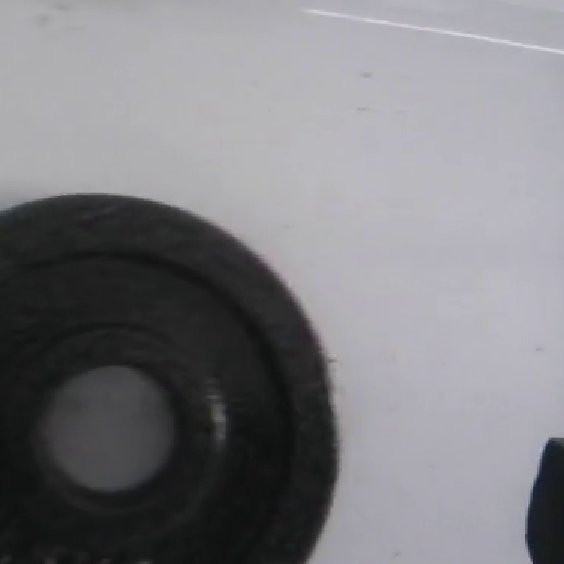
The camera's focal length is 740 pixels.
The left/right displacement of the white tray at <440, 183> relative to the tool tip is 4.6 cm to the right.
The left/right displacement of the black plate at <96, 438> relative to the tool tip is 2.8 cm to the left.
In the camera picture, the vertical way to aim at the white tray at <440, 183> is up.
